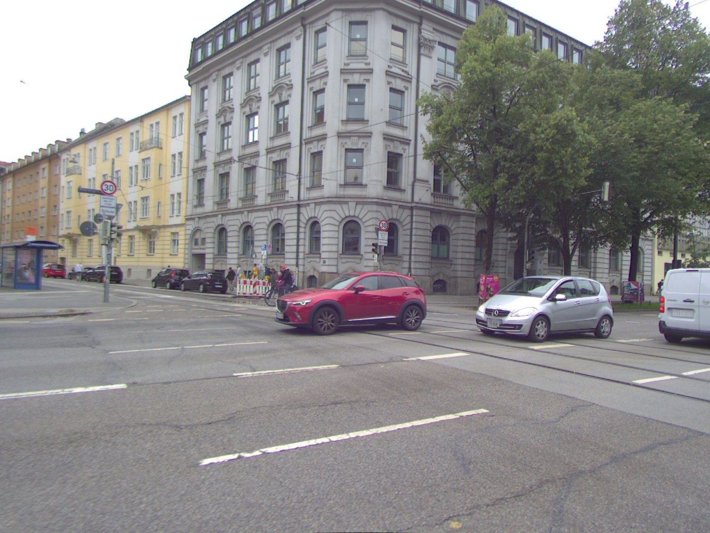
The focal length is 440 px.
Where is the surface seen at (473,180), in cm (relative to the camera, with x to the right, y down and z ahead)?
(609, -425, 2226)

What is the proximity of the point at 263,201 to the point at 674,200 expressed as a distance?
27.0m

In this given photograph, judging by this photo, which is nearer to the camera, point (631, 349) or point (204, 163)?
point (631, 349)

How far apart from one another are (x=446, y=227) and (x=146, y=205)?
31.3 meters

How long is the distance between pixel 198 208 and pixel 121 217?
55.4 ft

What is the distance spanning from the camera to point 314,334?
381 inches

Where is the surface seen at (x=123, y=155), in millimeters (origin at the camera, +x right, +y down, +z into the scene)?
(-26719, -12271, 51343)

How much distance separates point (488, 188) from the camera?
20.7m

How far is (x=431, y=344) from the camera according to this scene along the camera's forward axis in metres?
8.66

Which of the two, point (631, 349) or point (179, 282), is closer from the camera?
point (631, 349)

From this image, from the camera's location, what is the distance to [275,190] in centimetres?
3301

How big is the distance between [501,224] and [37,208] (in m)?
70.5

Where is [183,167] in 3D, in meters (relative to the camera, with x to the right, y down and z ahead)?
(-16.57, -9.20, 42.72)

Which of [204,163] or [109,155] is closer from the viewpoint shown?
[204,163]

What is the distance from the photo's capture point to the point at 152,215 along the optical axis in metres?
45.3

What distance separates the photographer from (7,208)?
80144 millimetres

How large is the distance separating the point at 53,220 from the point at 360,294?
7062cm

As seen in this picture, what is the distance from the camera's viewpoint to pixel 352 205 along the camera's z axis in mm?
29163

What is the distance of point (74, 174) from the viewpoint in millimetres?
58971

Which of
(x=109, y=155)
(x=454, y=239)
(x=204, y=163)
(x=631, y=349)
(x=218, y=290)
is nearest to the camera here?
(x=631, y=349)

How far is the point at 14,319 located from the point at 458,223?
26867 millimetres

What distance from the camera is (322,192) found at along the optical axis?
29.4 m

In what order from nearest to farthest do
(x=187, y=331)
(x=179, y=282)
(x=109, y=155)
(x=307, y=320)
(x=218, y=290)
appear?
1. (x=187, y=331)
2. (x=307, y=320)
3. (x=218, y=290)
4. (x=179, y=282)
5. (x=109, y=155)
